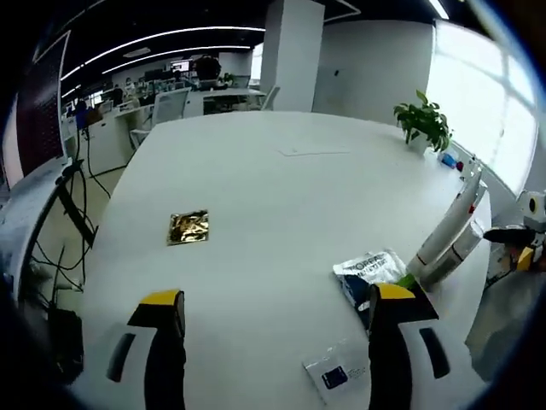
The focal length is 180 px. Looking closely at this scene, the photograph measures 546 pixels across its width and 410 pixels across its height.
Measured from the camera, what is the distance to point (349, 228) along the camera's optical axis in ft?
0.903

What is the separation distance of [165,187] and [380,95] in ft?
9.940

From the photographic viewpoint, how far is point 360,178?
0.411m

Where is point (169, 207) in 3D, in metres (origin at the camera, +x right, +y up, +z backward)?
(-0.188, -0.006, -0.277)

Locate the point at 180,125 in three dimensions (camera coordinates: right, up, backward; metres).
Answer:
(-0.438, 0.362, -0.683)

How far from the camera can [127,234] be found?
218 mm

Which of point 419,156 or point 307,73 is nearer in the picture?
point 419,156

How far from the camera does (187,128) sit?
0.637 m

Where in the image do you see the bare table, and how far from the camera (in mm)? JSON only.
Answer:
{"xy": [273, 171], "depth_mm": 394}

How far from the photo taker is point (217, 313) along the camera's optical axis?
16.1 cm

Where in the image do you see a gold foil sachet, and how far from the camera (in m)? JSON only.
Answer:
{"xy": [188, 228], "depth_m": 0.248}

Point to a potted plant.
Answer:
(424, 121)

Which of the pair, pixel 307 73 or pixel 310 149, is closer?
pixel 310 149

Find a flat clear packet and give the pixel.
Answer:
(335,373)

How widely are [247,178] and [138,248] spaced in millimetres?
248

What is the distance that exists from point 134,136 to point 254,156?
158.3 centimetres

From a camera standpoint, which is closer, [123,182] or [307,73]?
[123,182]

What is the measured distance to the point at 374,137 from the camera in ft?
2.587

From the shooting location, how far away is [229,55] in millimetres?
3718

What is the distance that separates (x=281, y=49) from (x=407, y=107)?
7.426 feet

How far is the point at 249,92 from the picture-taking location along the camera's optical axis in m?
2.178
